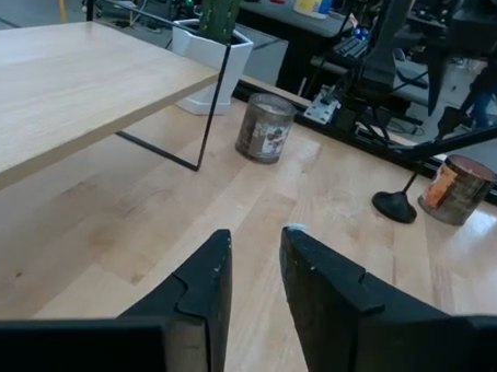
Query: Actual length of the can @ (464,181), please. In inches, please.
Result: 4.1 in
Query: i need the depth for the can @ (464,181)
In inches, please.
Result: 20.6 in
